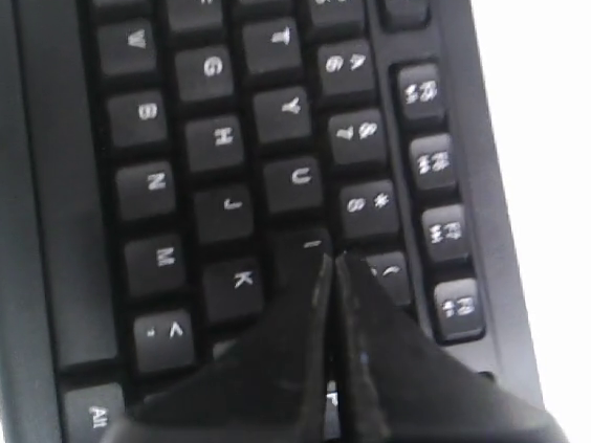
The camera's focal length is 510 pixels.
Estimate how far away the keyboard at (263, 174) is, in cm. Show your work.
True size ≈ 12.1 cm
Edges: (37, 198), (493, 150)
Size in pixels = sqrt((493 - 37)^2 + (198 - 150)^2) = 459 px
Depth = focal length * true size / size in pixels = 510 * 12.1 / 459 = 13.4 cm
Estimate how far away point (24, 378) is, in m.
0.13
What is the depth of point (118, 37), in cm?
13.7
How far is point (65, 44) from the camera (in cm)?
13.7
